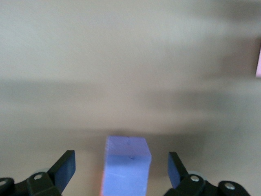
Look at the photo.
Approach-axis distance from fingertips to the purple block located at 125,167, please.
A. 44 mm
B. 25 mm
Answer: B
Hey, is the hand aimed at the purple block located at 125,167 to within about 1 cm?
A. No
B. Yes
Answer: A
